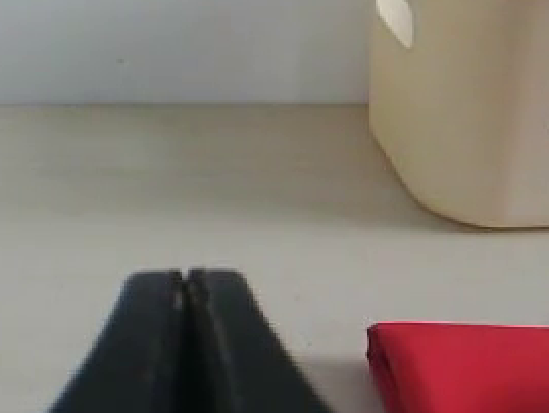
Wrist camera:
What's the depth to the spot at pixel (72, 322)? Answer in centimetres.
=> about 45.2 cm
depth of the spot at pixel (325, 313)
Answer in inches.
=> about 18.4 in
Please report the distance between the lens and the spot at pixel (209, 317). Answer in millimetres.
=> about 103 mm
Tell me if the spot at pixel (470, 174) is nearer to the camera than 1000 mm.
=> yes
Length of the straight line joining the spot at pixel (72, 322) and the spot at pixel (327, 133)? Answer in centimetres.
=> about 23.5 cm
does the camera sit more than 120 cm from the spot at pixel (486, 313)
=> no
